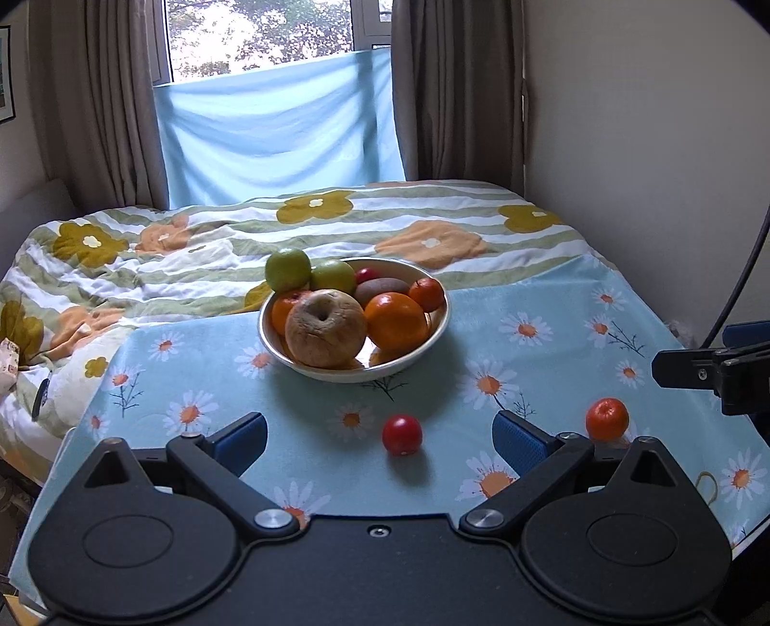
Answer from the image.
- If the image were flipped top to bottom before planning, on which side, left or right, would the light blue daisy cloth at (530, 309) appear?
- right
- If you were aiming the camera, would you swing it right or left to put the light blue daisy cloth at (530, 309) dead centre?
- right
